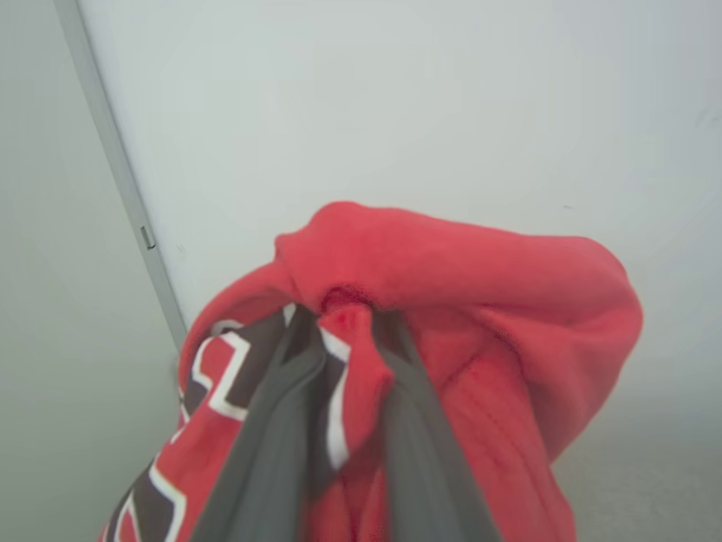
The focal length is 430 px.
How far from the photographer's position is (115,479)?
0.590m

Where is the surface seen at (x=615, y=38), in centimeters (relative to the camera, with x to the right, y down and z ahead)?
(23.1, -21.1, 37.3)

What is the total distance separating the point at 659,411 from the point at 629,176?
0.982 ft

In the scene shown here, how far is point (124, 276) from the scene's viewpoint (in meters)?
0.580

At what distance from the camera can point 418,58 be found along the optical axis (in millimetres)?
434

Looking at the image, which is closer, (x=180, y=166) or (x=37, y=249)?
(x=37, y=249)

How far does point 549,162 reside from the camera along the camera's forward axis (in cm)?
43.5

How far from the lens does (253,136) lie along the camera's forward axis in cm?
53.4

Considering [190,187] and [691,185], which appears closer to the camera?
[691,185]

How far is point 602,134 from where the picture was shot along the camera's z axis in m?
0.408

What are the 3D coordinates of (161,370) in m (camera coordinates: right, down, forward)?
(-0.307, 0.153, 0.656)

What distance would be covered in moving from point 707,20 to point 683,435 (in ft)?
1.515

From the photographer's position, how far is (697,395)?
0.484 metres

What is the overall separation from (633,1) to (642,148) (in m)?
0.131

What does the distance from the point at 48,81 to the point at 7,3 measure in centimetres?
8.3

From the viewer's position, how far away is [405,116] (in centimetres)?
46.3

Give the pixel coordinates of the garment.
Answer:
(473, 316)

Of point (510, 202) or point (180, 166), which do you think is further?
point (180, 166)
